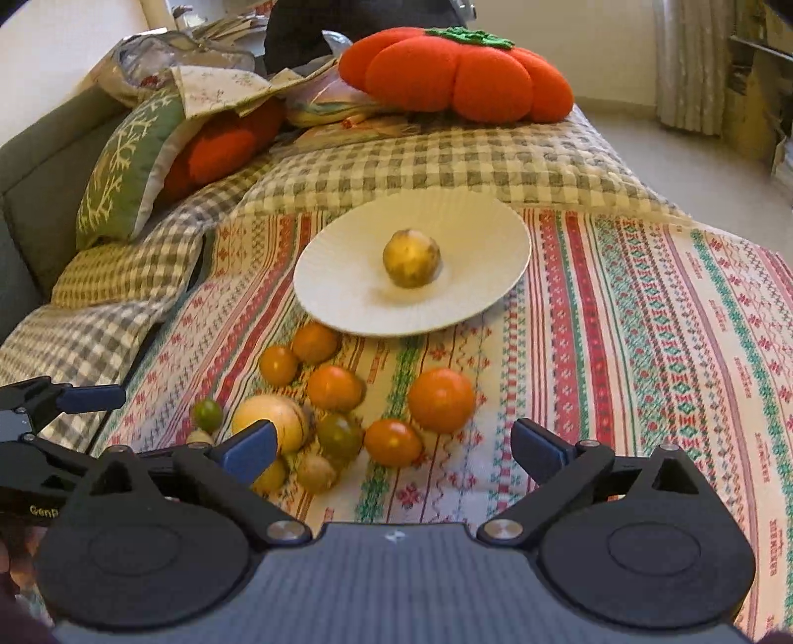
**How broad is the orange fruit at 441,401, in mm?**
43 millimetres.

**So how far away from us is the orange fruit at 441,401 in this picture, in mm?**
225 millimetres.

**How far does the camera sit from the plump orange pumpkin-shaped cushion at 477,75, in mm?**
383 millimetres.

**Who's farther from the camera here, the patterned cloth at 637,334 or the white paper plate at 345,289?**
The white paper plate.

